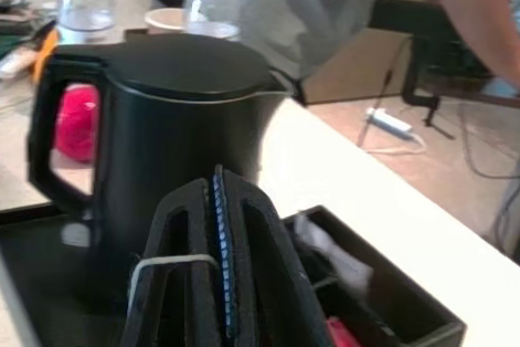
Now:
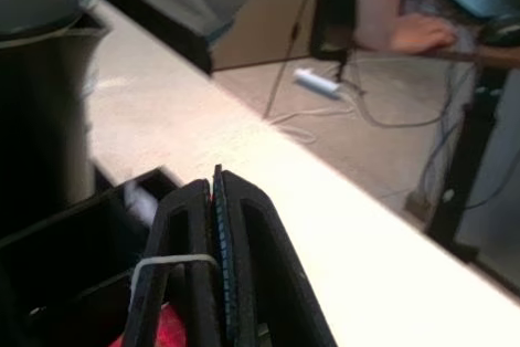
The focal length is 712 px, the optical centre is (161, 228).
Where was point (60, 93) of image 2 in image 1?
[247, 140]
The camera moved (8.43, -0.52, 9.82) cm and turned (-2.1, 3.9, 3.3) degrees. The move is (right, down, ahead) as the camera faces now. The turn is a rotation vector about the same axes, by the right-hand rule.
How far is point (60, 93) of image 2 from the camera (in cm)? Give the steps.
Same point in image 1: (247, 140)
Lens distortion: small
Corrected for the turn = (247, 140) rotated by (2.1, -3.9, -3.3) degrees = (193, 111)
Shift in x = 193 - 60 = 133 px
Pixels from centre = 193 - 161 = 32 px
Depth = (focal length × move right - pixels from centre × move ahead) / shift = (712 × 8.43 - 32 × 9.82) / 133 = (6002.16 - 314.24) / 133 = 5687.92 / 133 = 42.8 cm
